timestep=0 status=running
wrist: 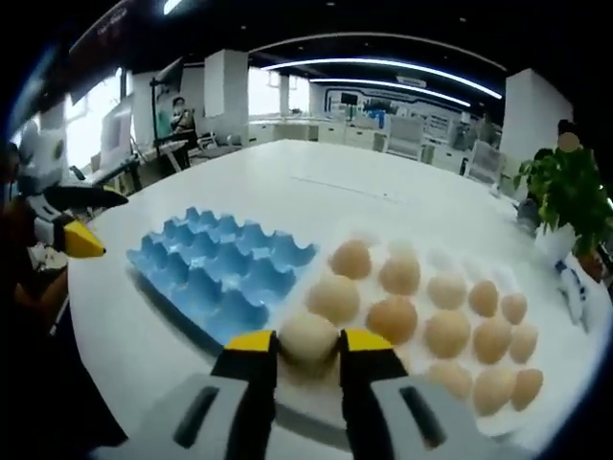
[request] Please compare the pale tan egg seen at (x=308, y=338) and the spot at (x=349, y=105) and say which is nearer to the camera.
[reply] the pale tan egg seen at (x=308, y=338)
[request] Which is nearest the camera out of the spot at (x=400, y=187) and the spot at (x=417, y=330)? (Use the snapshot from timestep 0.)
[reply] the spot at (x=417, y=330)
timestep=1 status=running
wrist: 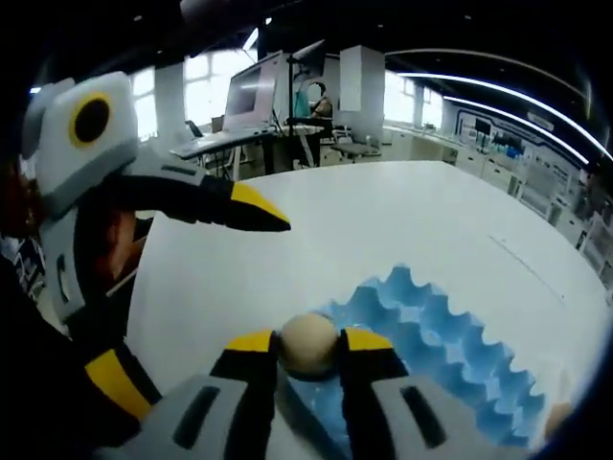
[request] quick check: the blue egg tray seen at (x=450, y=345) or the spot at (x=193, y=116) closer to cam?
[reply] the blue egg tray seen at (x=450, y=345)
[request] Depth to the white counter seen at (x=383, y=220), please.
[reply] 31.9 cm
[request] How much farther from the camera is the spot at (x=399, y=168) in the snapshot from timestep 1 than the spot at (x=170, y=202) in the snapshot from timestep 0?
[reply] 21.0 cm
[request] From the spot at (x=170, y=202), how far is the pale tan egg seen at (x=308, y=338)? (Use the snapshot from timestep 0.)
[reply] 46.8 cm
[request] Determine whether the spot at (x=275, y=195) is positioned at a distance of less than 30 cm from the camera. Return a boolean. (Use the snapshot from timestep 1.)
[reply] false
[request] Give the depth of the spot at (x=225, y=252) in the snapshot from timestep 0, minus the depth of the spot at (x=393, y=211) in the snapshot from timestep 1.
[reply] -13.5 cm
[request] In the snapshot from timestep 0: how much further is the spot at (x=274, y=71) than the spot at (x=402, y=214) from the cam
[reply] 405.0 cm
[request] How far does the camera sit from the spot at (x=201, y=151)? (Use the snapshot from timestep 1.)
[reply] 38.7 cm
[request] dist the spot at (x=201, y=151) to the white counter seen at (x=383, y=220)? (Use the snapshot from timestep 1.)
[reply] 41.7 cm
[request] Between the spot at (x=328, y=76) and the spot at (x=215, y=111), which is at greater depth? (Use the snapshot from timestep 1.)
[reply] the spot at (x=328, y=76)
